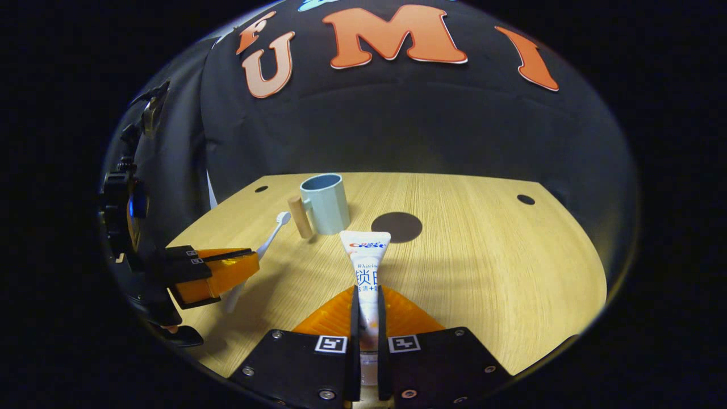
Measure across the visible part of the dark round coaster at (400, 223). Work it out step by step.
True size ≈ 10.1 cm
Opposite edges: (371, 227), (422, 227)
Apparent size = 422 − 371 = 51 px
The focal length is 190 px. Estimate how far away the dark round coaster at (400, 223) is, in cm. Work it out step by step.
Depth = focal length × true size / apparent size = 190 × 10.1 / 51 = 37.6 cm
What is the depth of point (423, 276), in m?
0.26
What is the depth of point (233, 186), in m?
0.87
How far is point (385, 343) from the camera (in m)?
0.07
